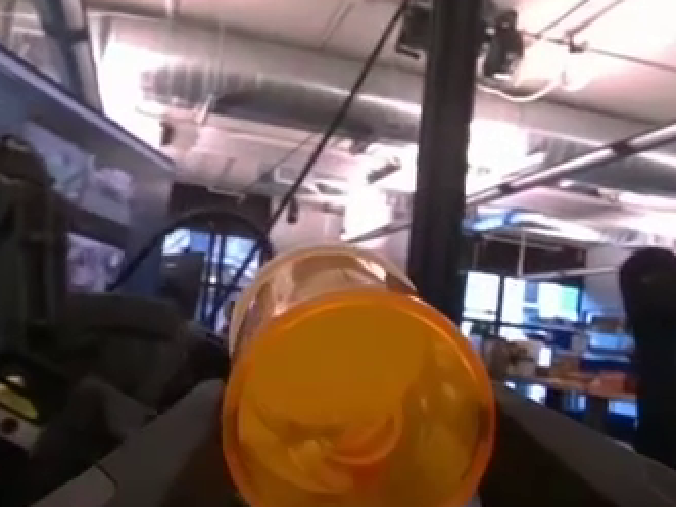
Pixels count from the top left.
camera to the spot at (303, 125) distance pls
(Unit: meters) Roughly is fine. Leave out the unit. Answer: 4.33
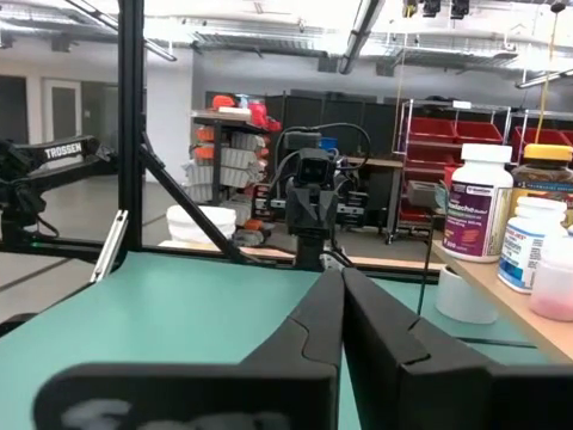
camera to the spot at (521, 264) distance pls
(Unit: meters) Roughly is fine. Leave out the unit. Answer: 0.34
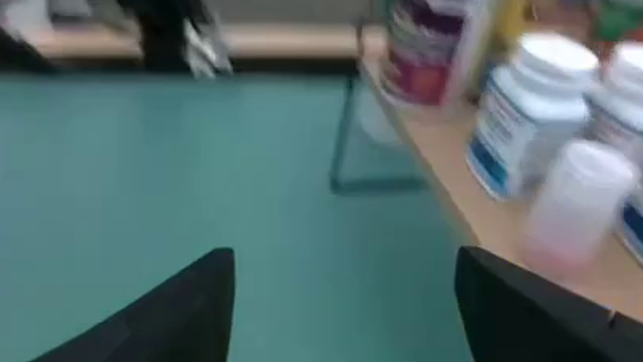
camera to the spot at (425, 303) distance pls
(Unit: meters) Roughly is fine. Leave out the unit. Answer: 0.42
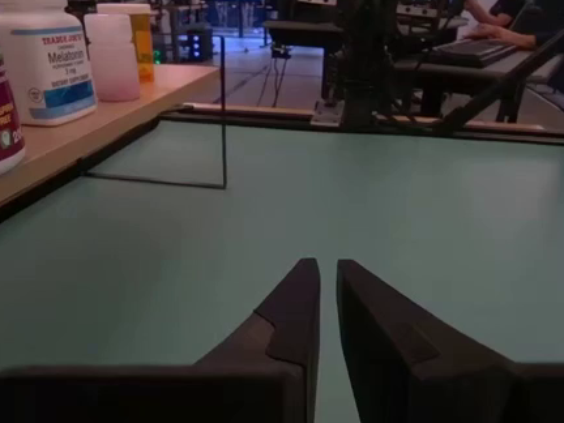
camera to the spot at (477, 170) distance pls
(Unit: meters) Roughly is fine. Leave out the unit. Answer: 0.60
